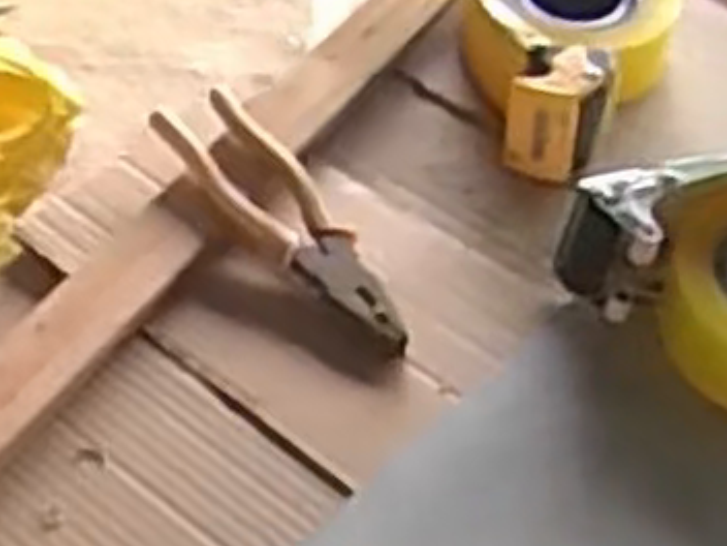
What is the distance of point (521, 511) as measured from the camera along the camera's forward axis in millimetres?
727

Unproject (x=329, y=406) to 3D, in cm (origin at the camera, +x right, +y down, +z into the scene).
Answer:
(-1.7, 6.5, 77.9)

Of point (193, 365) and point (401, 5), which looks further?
point (401, 5)

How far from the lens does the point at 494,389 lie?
768mm

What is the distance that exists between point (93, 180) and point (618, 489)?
1.095ft

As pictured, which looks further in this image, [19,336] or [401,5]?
[401,5]

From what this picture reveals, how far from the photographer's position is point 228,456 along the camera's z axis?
750 millimetres

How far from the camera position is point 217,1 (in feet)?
7.512

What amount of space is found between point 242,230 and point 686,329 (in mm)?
229

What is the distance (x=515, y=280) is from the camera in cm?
83.7

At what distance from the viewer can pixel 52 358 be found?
0.760 meters

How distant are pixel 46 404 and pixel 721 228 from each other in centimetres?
34.5

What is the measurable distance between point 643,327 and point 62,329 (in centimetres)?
28.6

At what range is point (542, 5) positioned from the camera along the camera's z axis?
923 millimetres

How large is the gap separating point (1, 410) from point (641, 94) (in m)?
0.428

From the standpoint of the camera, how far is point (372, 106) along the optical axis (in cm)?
93.1

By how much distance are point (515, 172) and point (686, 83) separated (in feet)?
0.463

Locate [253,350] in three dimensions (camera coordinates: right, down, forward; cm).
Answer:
(-5.5, 3.9, 78.9)

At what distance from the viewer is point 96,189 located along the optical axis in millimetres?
868

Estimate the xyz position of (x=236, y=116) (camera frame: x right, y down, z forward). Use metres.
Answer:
(-0.070, -0.086, 0.866)
